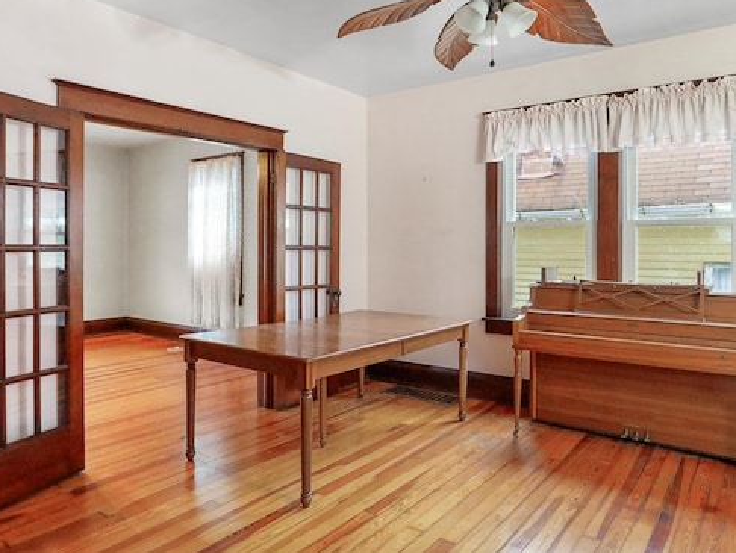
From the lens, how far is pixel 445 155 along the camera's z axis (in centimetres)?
476

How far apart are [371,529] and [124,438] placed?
196cm

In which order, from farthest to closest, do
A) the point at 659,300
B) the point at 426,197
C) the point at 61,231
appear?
1. the point at 426,197
2. the point at 659,300
3. the point at 61,231

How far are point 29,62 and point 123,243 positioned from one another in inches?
222

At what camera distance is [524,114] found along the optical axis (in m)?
4.24

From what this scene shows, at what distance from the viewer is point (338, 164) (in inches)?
191

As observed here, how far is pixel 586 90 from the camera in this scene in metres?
4.03

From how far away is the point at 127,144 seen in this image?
755cm

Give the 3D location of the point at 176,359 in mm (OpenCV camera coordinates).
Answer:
(-2181, 941, 5944)

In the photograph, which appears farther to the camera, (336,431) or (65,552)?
(336,431)

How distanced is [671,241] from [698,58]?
125 cm

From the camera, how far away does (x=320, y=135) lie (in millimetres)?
4682

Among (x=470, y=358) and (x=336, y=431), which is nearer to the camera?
(x=336, y=431)

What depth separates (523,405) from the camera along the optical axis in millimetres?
4242

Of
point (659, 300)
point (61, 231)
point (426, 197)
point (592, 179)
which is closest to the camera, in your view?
point (61, 231)

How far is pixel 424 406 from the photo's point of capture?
4.32 meters

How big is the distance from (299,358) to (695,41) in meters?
3.39

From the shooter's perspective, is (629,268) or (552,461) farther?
(629,268)

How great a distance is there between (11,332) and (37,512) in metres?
0.89

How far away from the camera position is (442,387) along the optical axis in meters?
4.82

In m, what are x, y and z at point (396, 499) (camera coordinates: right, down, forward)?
(0.14, 1.14, 2.75)

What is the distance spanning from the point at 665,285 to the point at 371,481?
2.25m

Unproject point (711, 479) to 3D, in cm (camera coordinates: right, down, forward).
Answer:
(190, 112, 305)
